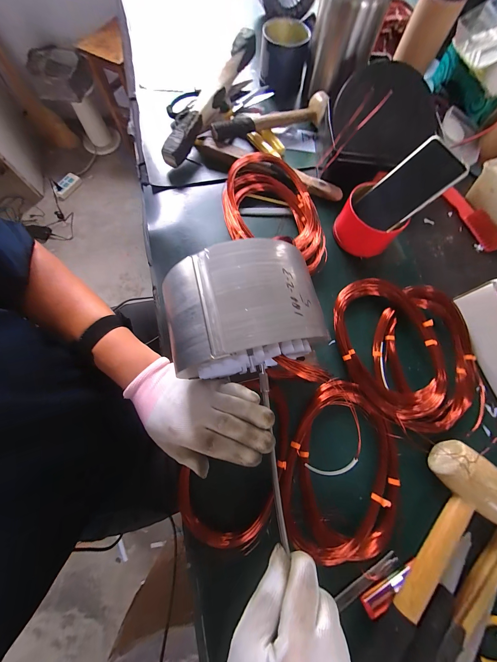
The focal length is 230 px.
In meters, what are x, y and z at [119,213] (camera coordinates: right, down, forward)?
(-0.761, -0.690, 1.367)

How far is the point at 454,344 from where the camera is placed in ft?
1.206

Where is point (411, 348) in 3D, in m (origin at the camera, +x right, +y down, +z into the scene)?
(0.261, 0.028, 0.373)

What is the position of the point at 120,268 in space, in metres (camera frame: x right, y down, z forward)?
(-0.686, -0.337, 1.244)

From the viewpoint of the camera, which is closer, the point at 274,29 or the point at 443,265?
the point at 443,265

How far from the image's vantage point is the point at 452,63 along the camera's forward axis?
0.538 metres

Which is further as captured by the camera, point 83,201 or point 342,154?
point 83,201

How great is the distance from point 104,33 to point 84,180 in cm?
68.0

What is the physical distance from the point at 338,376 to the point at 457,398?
16.6cm

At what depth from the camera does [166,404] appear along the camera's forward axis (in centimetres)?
25.2

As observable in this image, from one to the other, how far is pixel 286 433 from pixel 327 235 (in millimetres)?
365

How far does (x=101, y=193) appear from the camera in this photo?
1407 mm

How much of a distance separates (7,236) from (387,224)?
20.32 inches

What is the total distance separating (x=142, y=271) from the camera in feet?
4.029

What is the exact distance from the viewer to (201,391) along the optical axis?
25.5 cm

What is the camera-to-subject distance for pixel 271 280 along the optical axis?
0.590 ft

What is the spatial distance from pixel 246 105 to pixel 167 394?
0.612 metres

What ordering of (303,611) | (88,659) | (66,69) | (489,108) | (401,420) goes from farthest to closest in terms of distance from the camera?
(66,69)
(88,659)
(489,108)
(401,420)
(303,611)

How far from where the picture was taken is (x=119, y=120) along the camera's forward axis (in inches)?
54.04

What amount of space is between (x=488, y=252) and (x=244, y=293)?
557mm

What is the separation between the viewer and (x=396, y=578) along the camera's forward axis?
284 mm

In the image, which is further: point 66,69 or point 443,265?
point 66,69

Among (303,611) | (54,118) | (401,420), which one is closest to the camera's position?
(303,611)
